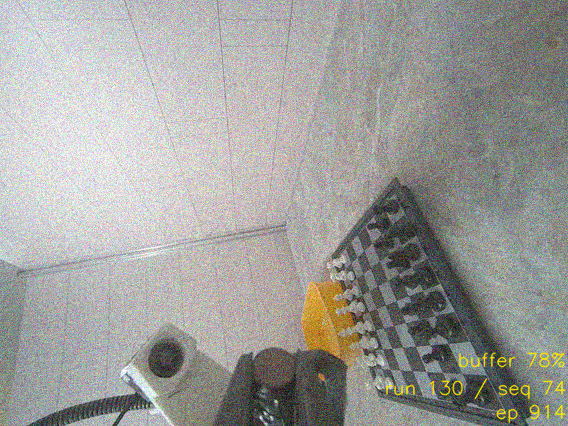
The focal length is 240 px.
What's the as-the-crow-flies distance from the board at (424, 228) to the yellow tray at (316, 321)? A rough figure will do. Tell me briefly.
They're about 46 cm apart.

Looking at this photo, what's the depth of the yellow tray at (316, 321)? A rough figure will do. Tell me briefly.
Depth: 64 cm.

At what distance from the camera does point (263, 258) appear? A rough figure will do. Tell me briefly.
Its depth is about 94 cm.

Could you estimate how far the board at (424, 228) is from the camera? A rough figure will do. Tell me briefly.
Looks like 27 cm.

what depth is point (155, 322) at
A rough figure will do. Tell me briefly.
Roughly 79 cm.

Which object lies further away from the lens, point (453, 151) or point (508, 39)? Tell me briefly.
Point (453, 151) is the more distant one.

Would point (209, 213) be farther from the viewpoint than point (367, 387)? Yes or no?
yes

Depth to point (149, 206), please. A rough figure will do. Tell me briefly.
It's about 71 cm away.

